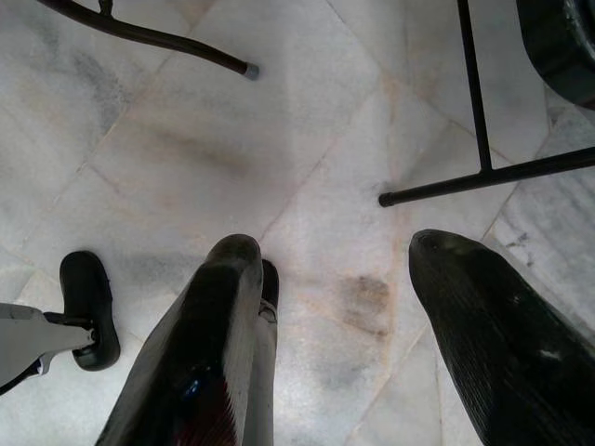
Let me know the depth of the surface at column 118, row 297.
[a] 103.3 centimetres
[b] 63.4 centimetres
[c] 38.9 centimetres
[b]
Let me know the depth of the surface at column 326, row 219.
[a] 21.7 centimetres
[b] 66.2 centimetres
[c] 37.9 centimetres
[b]
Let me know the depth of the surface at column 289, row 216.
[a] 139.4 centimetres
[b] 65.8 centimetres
[b]
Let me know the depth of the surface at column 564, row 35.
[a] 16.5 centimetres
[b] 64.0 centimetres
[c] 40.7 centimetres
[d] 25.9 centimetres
[d]
